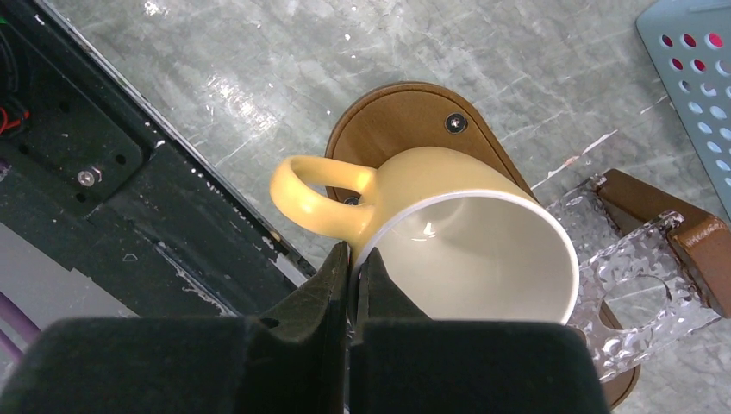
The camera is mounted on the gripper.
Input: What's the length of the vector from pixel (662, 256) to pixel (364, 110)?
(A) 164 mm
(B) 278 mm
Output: A
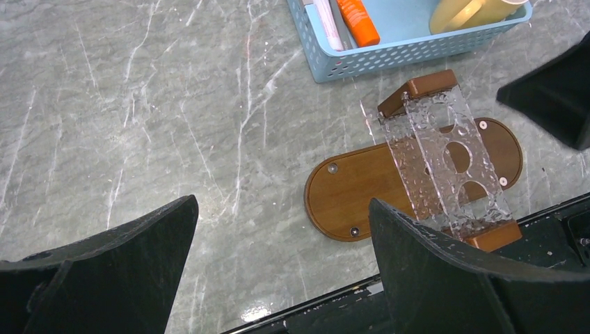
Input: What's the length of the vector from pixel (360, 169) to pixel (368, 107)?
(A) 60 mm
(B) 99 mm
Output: B
